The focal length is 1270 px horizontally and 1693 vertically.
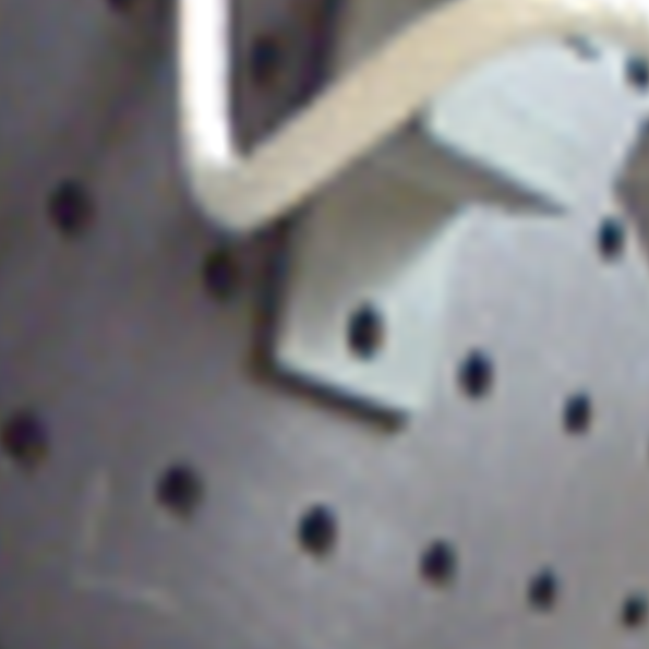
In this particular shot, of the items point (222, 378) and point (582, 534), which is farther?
point (582, 534)

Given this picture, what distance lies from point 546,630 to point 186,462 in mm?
76

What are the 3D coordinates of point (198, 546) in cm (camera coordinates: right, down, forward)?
(-1.8, 2.4, 18.2)

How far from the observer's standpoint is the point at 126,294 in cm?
17.3

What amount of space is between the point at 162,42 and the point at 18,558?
57 millimetres

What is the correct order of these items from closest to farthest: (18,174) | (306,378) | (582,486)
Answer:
1. (18,174)
2. (306,378)
3. (582,486)

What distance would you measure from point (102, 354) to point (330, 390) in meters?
0.036

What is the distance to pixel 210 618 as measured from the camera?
0.184 meters

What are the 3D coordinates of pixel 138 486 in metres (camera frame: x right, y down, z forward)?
(-0.026, 0.017, 0.176)

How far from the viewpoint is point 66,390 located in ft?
0.555

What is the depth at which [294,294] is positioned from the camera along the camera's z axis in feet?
0.598

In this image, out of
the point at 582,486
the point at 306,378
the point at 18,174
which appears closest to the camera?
the point at 18,174

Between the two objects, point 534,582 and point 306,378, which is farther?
point 534,582

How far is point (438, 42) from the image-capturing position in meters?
0.132

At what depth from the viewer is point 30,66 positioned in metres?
0.163

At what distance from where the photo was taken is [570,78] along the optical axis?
210mm

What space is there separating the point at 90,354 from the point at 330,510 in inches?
1.74

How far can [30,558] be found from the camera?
0.168 m

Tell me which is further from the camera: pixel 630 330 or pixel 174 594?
pixel 630 330

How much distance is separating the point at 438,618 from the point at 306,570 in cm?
2.7

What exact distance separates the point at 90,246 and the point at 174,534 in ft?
0.110

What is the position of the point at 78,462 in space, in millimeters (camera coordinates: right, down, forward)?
(-34, 14, 171)

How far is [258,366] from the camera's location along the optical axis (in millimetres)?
185
